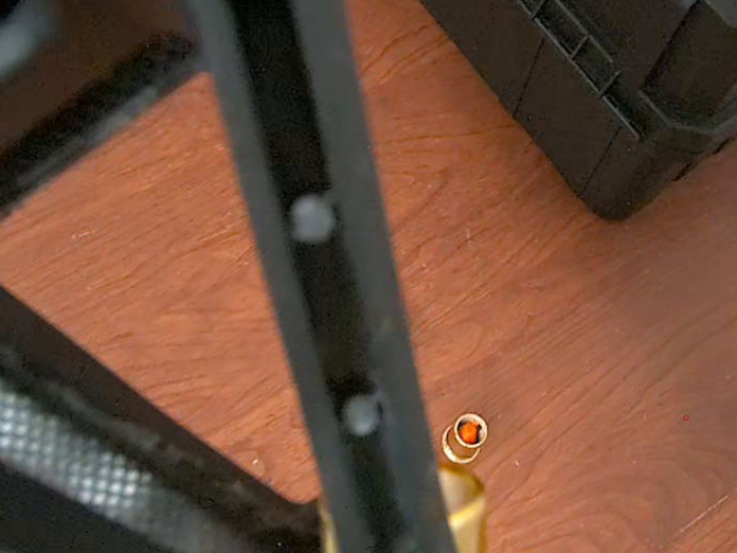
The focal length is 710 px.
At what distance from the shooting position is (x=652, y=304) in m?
0.44

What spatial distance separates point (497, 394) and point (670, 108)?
172mm

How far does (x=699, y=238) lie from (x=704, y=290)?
0.119 feet

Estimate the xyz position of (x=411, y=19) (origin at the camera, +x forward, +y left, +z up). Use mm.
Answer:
(525, -33, 172)

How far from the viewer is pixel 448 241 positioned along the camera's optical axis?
44.8cm

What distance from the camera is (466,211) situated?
1.504ft

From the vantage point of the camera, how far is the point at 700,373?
420mm

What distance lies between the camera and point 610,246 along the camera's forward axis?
17.89 inches

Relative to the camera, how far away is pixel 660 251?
456 millimetres

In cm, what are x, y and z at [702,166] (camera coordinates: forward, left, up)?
(48.6, -23.5, 7.1)

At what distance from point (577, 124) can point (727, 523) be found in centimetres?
23.4

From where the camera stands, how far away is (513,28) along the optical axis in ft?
1.44

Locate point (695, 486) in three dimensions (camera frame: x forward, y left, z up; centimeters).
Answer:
(39.1, -18.8, -11.3)

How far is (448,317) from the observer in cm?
42.7

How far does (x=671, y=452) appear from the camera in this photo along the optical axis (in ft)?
1.31
